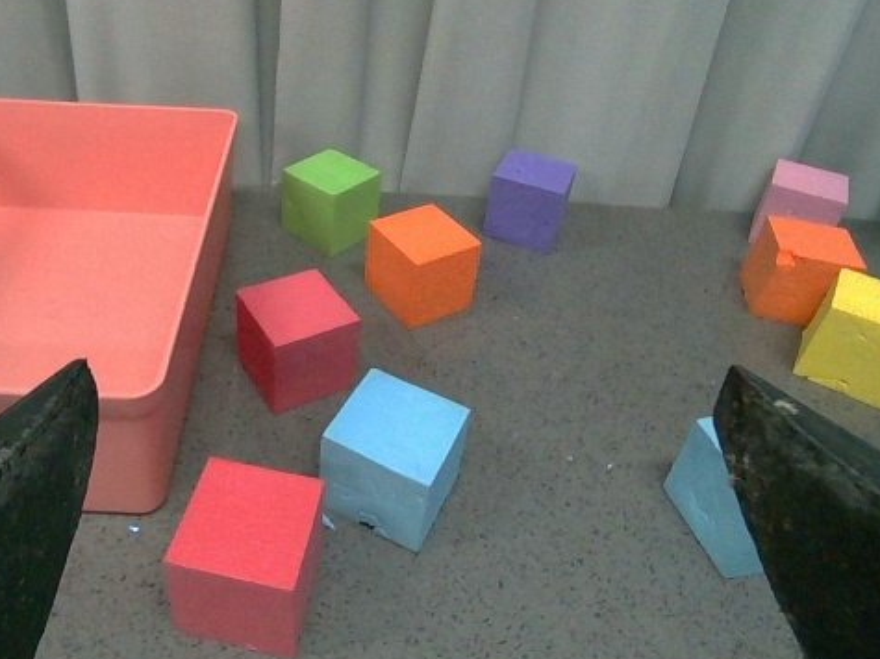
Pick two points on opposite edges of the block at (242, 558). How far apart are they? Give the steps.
Actual size ≈ 7.9 cm
Endpoints: (222, 640), (264, 469)
Size in the image = √((264 − 222)² + (640 − 469)²) = 176 px
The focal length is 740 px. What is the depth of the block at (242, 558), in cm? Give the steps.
Distance = focal length × actual size ÷ size in the image = 740 × 7.9 ÷ 176 = 33.2 cm
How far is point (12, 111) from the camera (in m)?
0.618
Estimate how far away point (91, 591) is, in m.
0.367
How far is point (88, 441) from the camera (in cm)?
9.6
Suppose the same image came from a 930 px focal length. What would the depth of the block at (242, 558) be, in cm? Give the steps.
Distance = focal length × actual size ÷ size in the image = 930 × 7.9 ÷ 176 = 41.7 cm
